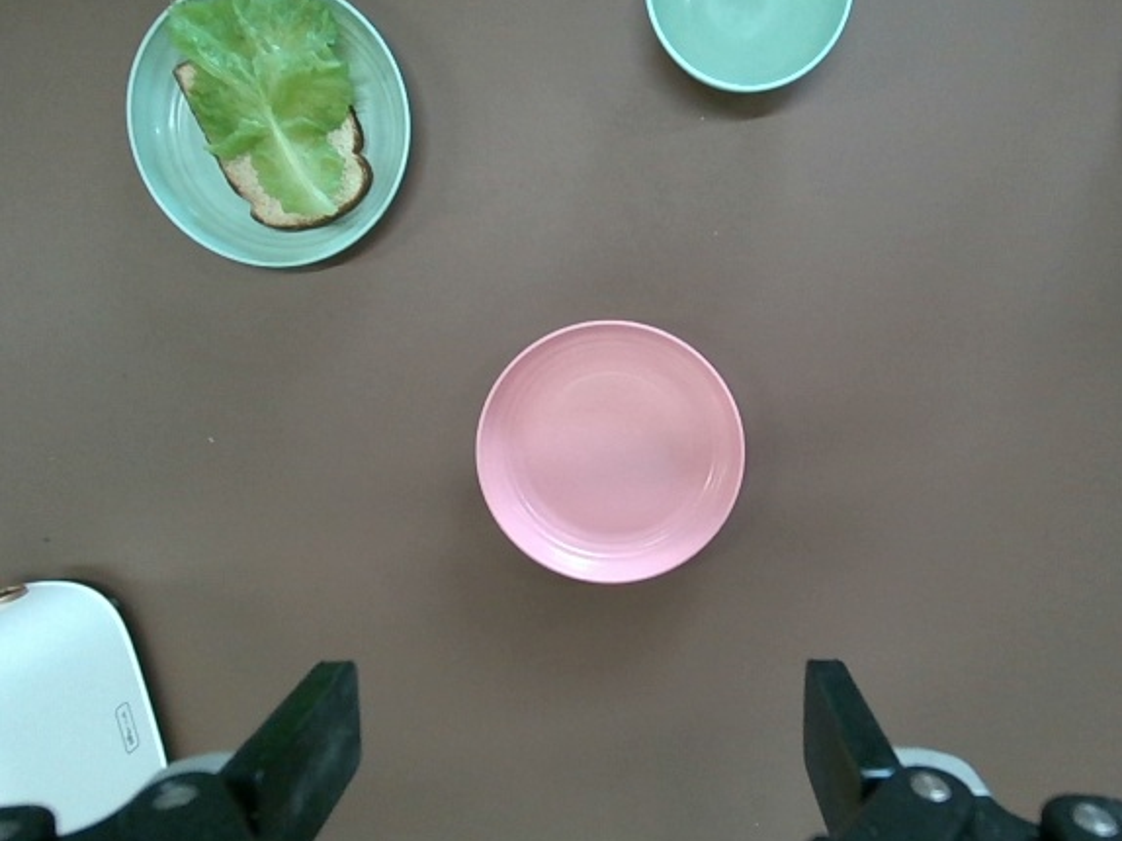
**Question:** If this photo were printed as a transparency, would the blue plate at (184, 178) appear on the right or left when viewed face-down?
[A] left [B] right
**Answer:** B

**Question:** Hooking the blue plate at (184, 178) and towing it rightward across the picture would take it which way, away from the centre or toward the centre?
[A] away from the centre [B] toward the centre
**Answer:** B

